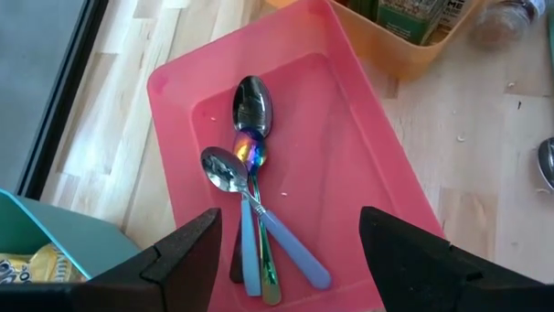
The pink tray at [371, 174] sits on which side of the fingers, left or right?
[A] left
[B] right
[B] right
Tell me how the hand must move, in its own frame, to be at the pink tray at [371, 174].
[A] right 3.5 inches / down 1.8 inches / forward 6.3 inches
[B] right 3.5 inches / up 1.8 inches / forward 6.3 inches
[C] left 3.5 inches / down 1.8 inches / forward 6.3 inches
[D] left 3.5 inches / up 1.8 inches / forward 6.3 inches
[A] right 3.5 inches / down 1.8 inches / forward 6.3 inches
